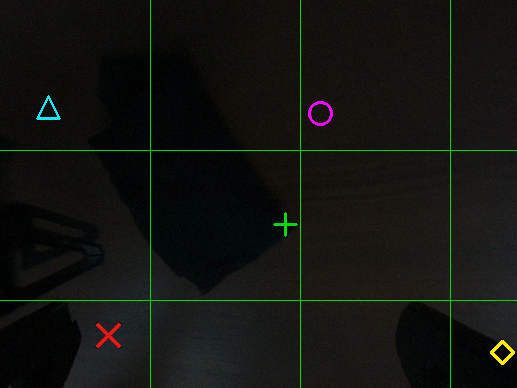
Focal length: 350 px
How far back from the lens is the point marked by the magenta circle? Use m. Approx. 0.280 metres
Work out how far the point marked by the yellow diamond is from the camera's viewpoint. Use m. Approx. 0.068 metres
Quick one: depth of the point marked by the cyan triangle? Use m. Approx. 0.395 metres
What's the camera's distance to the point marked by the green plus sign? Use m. Approx. 0.306 metres
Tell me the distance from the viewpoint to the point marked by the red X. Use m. Approx. 0.445 metres
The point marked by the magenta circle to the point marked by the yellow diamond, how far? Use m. Approx. 0.232 metres
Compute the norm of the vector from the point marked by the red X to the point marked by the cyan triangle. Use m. Approx. 0.297 metres
